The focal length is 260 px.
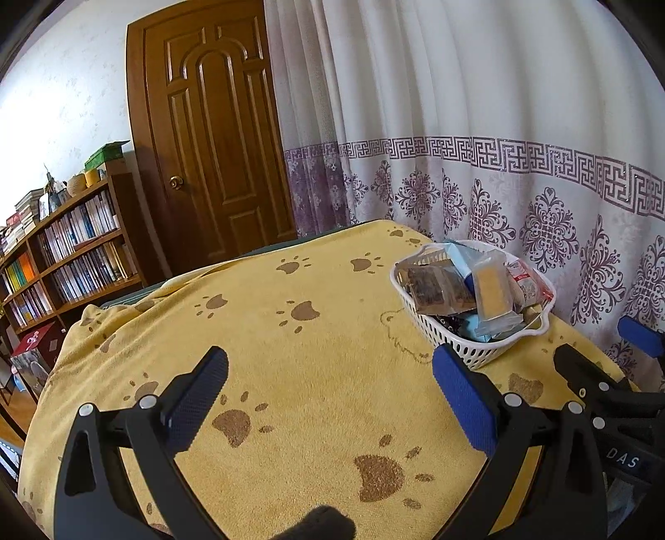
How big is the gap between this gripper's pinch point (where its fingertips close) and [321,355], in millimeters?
158

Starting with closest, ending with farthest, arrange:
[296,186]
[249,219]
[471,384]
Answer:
1. [471,384]
2. [296,186]
3. [249,219]

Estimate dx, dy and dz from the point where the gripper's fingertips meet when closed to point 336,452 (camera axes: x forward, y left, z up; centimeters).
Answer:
(4.5, -0.5, -11.5)

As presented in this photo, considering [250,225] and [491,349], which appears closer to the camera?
[491,349]

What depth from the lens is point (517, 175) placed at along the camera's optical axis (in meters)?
0.274

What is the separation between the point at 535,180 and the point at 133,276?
1.514 m

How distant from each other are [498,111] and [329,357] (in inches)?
15.82

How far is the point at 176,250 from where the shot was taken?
124.9cm

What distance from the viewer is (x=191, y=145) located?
1.049 m

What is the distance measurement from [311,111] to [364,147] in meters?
0.361

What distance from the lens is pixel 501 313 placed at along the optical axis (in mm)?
164

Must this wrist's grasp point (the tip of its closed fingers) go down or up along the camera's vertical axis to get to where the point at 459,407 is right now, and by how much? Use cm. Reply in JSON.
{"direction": "down", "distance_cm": 1.7}

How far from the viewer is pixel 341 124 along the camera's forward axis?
79.9 centimetres

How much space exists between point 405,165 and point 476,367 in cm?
47.0

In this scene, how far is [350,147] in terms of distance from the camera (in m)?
0.687

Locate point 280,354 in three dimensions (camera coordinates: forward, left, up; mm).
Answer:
(285, 58, -95)

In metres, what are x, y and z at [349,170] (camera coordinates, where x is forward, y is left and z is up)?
(0.897, -0.071, 0.385)

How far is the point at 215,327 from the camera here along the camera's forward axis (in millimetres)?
343

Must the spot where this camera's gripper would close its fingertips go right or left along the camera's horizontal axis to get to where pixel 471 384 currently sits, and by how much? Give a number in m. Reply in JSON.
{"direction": "right", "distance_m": 0.051}

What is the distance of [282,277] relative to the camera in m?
0.438

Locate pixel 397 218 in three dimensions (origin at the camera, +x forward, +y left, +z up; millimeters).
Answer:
(612, -168, 139)

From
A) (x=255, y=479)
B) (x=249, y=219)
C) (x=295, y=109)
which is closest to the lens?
(x=255, y=479)

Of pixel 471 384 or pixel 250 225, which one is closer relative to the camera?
pixel 471 384

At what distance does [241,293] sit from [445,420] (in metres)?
0.355

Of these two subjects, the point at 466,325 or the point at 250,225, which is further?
the point at 250,225

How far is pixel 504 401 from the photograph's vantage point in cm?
6.3

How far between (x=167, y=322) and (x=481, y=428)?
438mm
